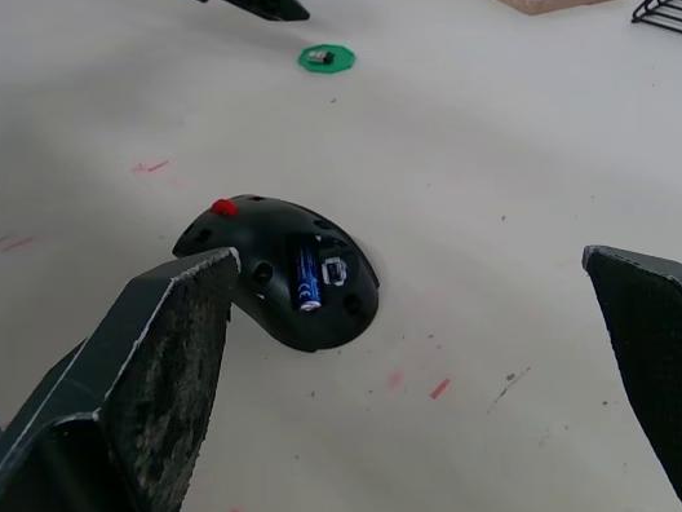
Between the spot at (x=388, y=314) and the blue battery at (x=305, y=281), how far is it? 4.4 centimeters
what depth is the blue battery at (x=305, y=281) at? 22.2 centimeters
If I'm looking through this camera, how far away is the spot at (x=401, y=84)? 38.2 centimeters
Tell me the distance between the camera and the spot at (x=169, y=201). 29.6 centimeters
